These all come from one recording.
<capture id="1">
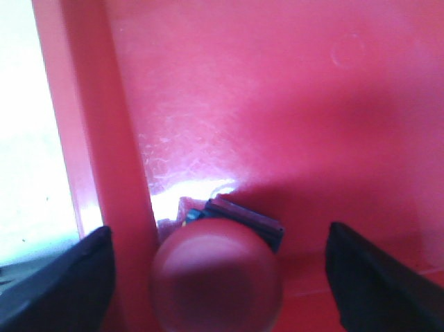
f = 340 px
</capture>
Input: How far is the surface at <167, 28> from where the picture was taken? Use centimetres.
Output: 18.3
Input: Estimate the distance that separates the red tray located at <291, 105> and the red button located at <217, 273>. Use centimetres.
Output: 10.4
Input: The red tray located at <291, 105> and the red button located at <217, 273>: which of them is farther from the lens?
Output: red tray
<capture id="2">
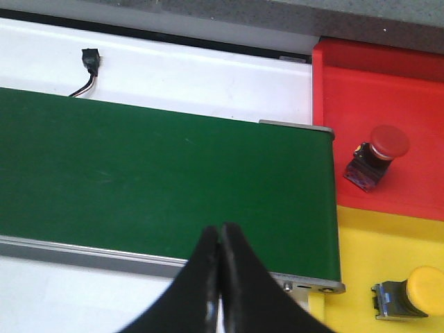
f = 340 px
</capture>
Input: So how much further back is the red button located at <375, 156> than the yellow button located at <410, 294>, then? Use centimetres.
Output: 7.8
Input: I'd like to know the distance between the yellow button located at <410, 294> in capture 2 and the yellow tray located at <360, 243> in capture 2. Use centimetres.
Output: 9.1
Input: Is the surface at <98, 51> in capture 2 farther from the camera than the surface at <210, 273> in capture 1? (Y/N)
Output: Y
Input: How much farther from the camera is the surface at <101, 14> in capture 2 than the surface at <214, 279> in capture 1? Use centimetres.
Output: 38.6
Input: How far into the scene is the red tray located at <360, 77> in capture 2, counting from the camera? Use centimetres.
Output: 48.9
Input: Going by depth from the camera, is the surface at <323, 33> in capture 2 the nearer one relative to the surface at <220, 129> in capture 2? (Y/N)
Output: N
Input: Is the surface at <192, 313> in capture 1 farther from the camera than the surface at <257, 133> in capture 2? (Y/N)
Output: N
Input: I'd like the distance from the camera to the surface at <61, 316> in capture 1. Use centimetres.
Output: 7.9
